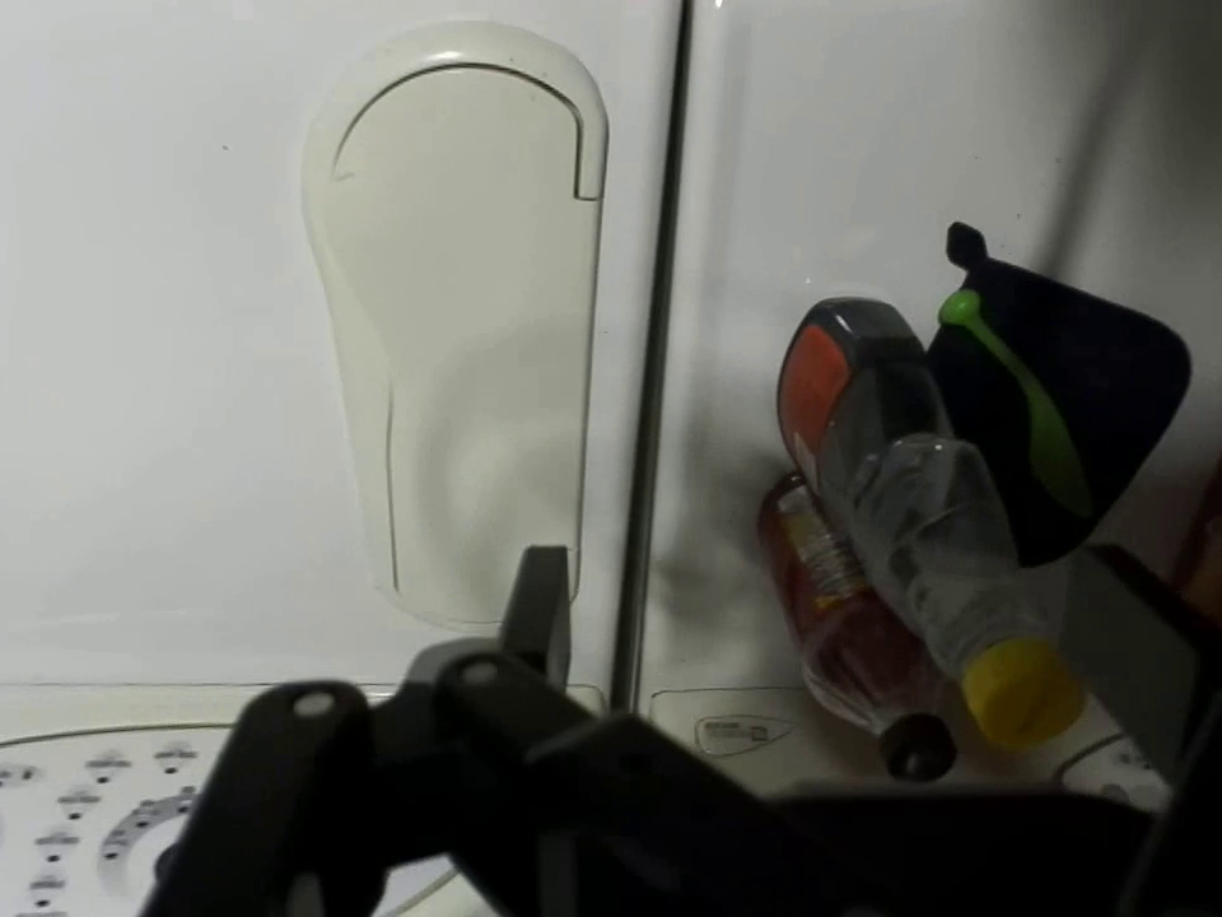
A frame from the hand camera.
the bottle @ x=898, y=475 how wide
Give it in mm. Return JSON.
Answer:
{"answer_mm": 63}
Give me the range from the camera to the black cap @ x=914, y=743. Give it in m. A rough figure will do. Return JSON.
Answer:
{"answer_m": 0.39}
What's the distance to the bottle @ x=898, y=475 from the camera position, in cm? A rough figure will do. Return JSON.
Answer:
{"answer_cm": 37}
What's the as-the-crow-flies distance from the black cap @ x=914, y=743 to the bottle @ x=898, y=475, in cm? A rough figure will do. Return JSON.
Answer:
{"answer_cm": 12}
